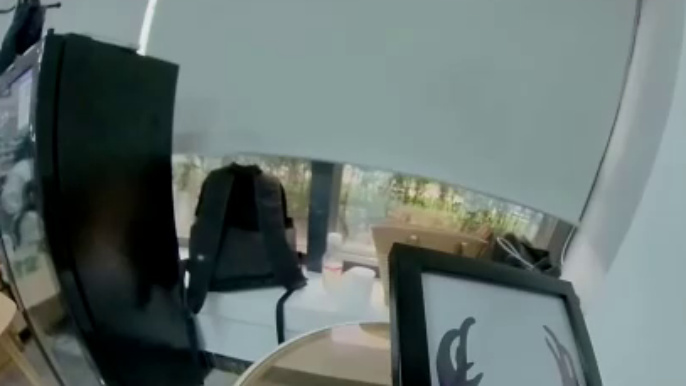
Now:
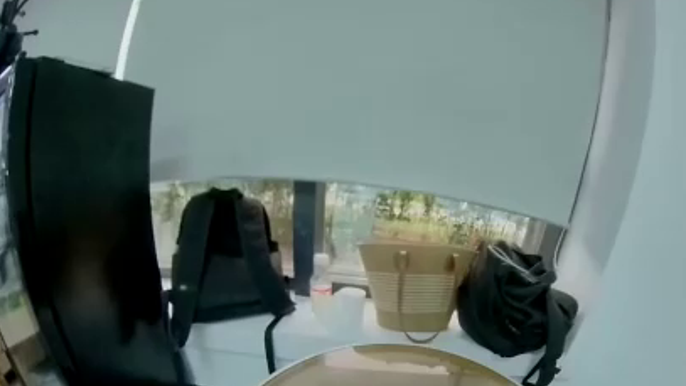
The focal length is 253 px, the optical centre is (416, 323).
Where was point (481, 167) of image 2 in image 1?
[496, 159]
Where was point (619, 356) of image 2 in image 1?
[617, 356]
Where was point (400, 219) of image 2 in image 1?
[414, 203]
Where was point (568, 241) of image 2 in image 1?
[577, 239]
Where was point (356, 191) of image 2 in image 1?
[372, 171]
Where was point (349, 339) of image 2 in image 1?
[357, 316]
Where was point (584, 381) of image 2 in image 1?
hidden
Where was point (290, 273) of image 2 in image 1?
[304, 249]
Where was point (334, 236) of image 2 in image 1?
[348, 215]
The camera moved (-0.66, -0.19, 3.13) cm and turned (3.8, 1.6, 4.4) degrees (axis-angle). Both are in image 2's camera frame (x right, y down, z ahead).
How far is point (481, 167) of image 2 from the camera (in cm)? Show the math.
In image 1: (496, 159)
Lens distortion: too large to triangulate
Estimated depth ≈ 68.8 cm
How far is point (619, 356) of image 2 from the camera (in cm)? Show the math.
In image 1: (617, 356)
Lens distortion: too large to triangulate
Estimated depth ≈ 85.0 cm
